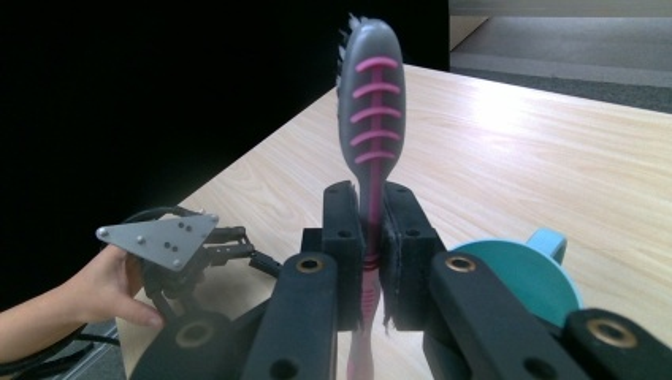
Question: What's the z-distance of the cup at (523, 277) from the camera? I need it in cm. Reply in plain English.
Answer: From where the picture was taken, the cup at (523, 277) is about 22.7 centimetres away.

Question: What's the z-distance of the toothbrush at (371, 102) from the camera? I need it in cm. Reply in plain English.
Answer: From where the picture was taken, the toothbrush at (371, 102) is about 7.5 centimetres away.

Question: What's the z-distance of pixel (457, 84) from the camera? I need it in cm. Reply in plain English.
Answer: From where the picture was taken, pixel (457, 84) is about 52.9 centimetres away.

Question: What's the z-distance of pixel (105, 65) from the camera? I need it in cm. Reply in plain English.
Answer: From where the picture was taken, pixel (105, 65) is about 69.3 centimetres away.

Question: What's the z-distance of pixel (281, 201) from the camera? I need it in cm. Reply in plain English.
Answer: From where the picture was taken, pixel (281, 201) is about 48.5 centimetres away.

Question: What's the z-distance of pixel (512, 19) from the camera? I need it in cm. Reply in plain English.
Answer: From where the picture was taken, pixel (512, 19) is about 189.9 centimetres away.

